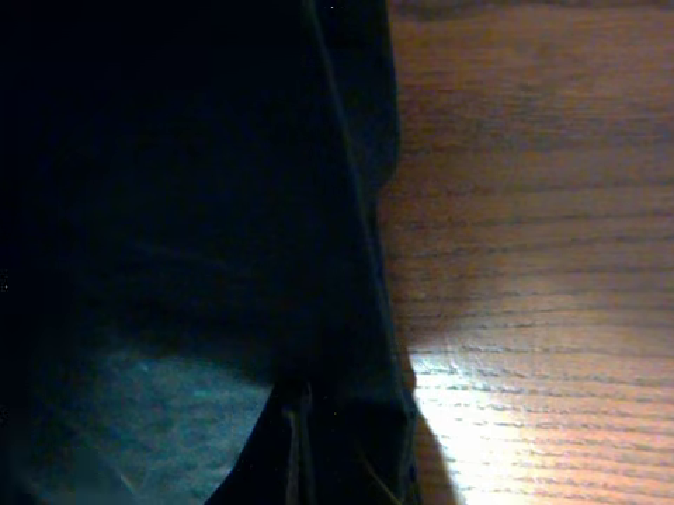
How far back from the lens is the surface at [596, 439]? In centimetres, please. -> 9.5 cm
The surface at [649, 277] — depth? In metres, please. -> 0.082 m
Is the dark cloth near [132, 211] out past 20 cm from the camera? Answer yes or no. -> no
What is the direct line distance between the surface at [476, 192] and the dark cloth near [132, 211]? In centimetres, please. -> 6.3 cm
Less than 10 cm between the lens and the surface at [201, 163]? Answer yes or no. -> yes
